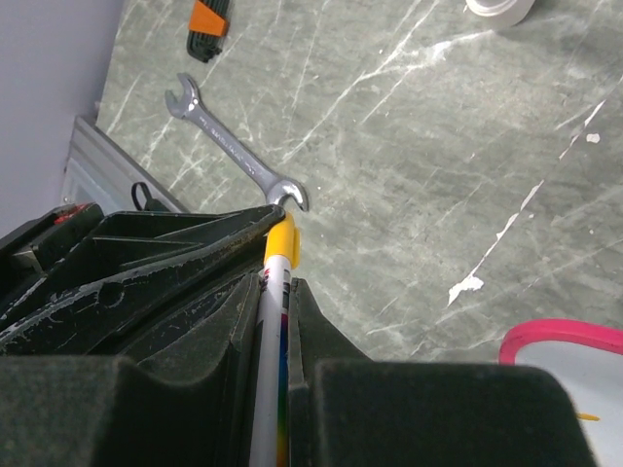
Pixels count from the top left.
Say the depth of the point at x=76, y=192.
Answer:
0.613 m
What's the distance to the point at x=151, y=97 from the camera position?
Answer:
0.501 m
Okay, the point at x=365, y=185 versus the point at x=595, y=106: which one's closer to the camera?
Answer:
the point at x=595, y=106
